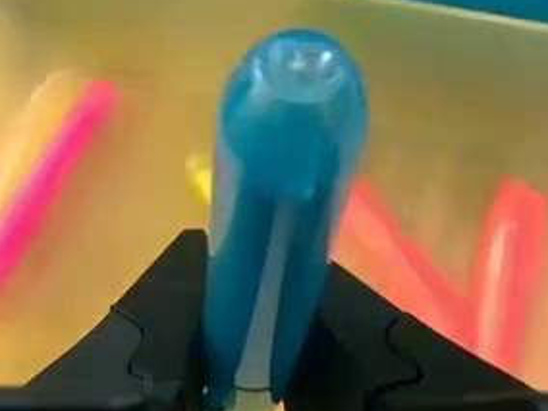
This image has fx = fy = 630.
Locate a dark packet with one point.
can't see any dark packet
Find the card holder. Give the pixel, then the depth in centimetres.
no card holder in view
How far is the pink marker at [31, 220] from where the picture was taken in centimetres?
~20.1 centimeters
